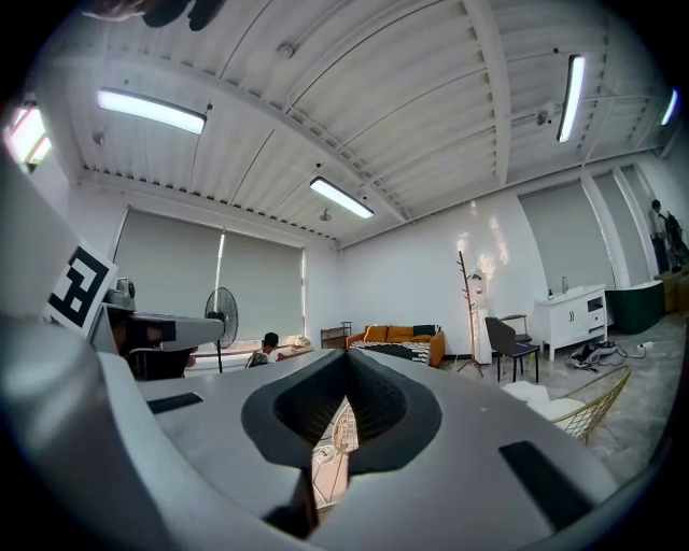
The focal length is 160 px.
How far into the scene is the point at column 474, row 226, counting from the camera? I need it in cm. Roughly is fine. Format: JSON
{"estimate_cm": 232}
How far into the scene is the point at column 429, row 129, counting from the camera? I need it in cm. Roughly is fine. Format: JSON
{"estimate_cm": 137}
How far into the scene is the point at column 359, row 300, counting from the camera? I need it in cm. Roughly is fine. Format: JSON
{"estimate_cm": 375}
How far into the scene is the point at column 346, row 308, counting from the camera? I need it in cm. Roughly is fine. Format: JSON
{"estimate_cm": 395}
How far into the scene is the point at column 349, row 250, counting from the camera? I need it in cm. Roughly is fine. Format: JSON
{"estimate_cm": 422}
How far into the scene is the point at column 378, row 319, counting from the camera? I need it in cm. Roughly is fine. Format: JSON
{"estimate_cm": 334}
